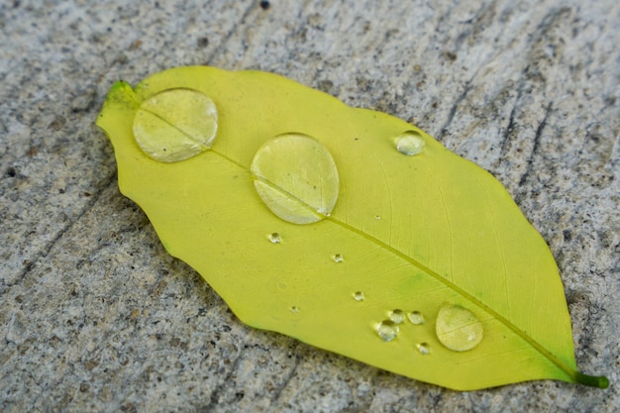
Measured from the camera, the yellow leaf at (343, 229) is 0.10 metres away.
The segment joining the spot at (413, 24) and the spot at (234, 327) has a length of 0.05 metres.
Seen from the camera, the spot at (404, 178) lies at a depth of 0.11 metres.
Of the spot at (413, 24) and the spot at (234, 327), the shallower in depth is the spot at (234, 327).
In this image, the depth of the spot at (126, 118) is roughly 0.11 metres.
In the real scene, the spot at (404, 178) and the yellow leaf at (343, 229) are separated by 0.01 metres, point to point.
